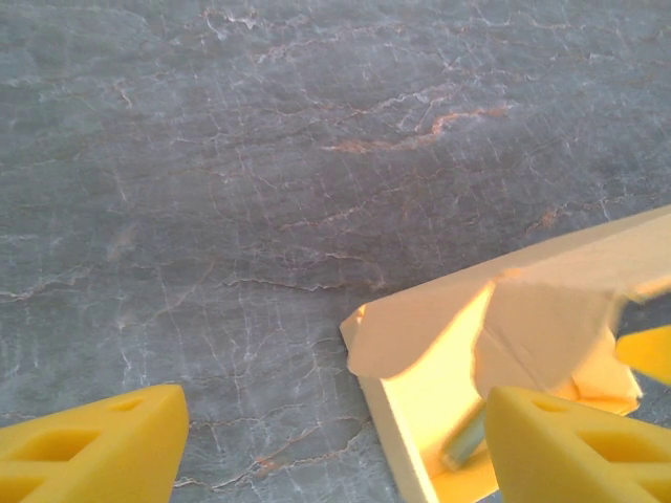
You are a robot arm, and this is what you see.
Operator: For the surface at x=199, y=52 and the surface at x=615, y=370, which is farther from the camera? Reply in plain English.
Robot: Between the surface at x=199, y=52 and the surface at x=615, y=370, the one lying at greater depth is the surface at x=199, y=52.
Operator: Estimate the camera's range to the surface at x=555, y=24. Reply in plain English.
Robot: By my estimate, the surface at x=555, y=24 is 0.411 m from the camera.
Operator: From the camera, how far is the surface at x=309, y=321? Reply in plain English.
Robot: From the viewpoint of this photo, the surface at x=309, y=321 is 0.247 m away.
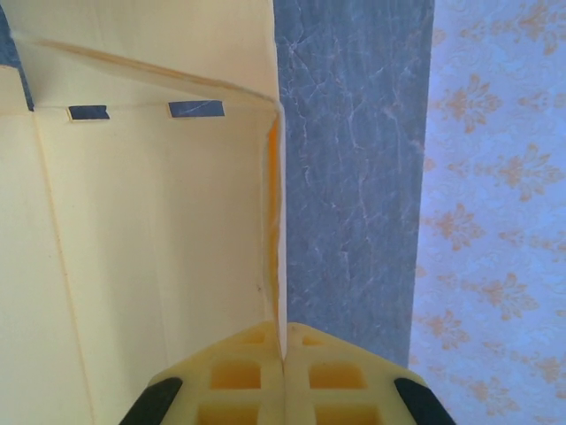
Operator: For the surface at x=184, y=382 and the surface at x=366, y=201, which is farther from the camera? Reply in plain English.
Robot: Between the surface at x=184, y=382 and the surface at x=366, y=201, the one lying at greater depth is the surface at x=366, y=201.
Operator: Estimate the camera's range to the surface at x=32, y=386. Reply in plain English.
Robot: By my estimate, the surface at x=32, y=386 is 0.148 m from the camera.
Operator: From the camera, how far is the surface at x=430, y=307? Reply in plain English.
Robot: From the viewpoint of this photo, the surface at x=430, y=307 is 0.463 m away.
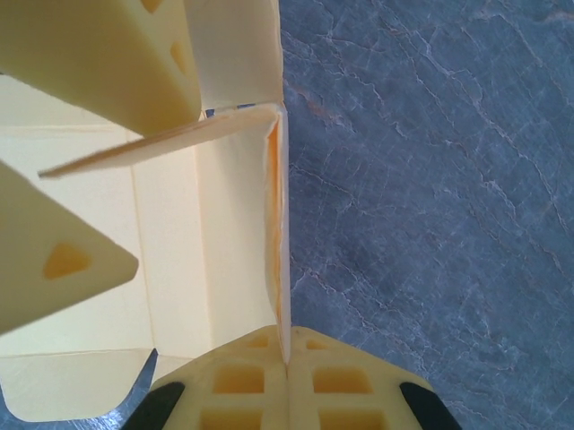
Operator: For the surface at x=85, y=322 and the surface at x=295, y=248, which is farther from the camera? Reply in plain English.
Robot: Between the surface at x=85, y=322 and the surface at x=295, y=248, the one lying at greater depth is the surface at x=295, y=248.
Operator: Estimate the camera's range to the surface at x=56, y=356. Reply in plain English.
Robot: By my estimate, the surface at x=56, y=356 is 0.205 m from the camera.
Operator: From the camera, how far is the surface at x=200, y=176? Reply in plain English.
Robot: From the viewpoint of this photo, the surface at x=200, y=176 is 0.199 m away.
